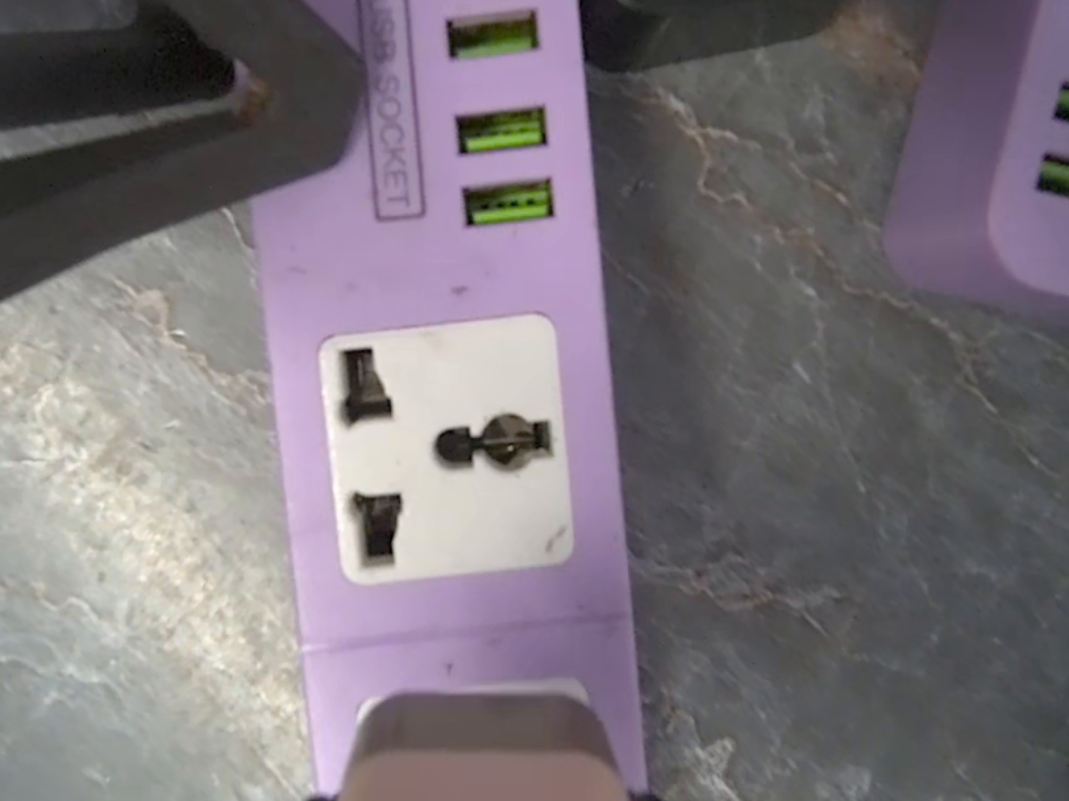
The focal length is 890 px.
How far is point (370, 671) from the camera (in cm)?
12.9
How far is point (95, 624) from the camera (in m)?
0.161
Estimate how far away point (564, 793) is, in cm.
7.7
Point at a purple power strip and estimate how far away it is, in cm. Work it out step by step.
Position in the image: (375, 261)
Edge pixels: (269, 341), (604, 311)
Size in the image = √((604 − 269)² + (341 − 311)²) = 336 px
True size ≈ 4.8 cm
Depth = focal length × true size / size in the image = 890 × 4.8 / 336 = 12.7 cm
